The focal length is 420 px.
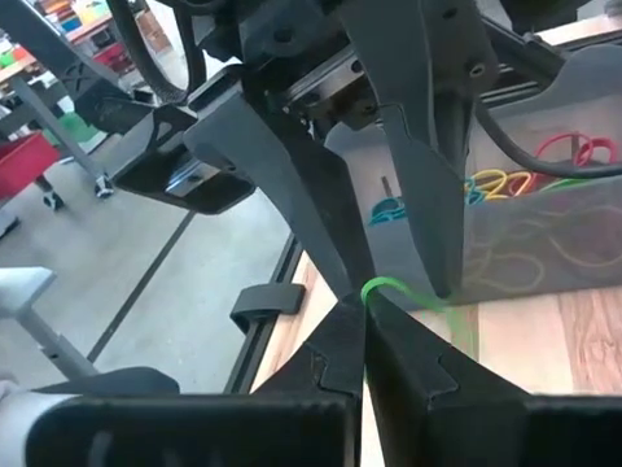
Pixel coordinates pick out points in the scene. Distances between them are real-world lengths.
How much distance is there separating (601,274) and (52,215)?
11.663 feet

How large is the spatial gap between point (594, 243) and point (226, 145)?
0.623 ft

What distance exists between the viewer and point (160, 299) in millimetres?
1814

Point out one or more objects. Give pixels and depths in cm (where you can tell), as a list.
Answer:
- green rubber band (381, 280)
- dark grey bin (581, 206): 19.7 cm

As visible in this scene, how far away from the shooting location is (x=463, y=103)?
0.444 ft

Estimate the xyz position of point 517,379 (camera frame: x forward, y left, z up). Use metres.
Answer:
(0.212, -0.106, -0.075)

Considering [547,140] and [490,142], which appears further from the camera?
[490,142]

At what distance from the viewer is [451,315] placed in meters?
0.256

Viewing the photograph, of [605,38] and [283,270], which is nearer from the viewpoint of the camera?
[283,270]

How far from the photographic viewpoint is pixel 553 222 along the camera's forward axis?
0.206 metres

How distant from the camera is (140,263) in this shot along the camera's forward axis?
2.108 m

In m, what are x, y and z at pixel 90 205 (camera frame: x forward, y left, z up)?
(2.996, 1.555, 0.196)

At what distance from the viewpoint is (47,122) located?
8.878 feet

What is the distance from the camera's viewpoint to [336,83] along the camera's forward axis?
0.143 metres

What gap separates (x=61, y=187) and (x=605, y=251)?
3977mm

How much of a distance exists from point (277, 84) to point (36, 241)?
329.2cm

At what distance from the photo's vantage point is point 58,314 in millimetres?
2047

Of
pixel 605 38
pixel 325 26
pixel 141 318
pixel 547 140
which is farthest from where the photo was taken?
pixel 141 318
